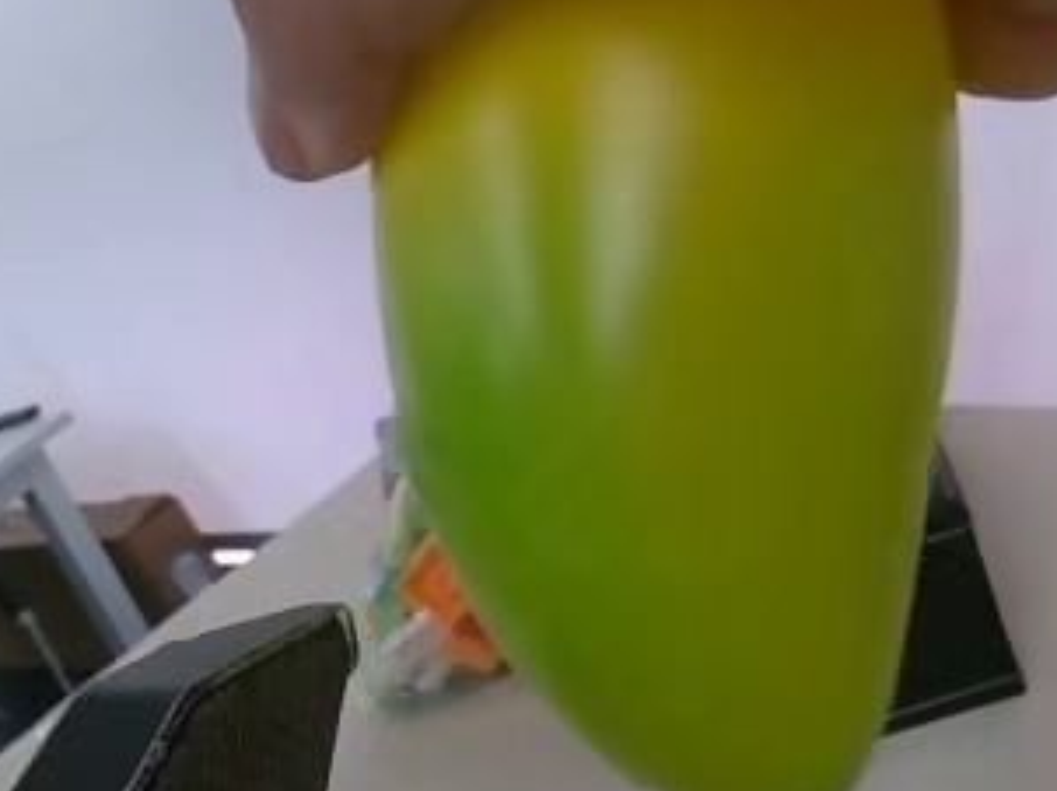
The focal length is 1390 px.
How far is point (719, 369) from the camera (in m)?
0.106
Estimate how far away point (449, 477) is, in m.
0.119
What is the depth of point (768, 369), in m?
0.106
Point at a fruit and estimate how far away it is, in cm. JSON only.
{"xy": [684, 341], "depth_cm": 10.5}
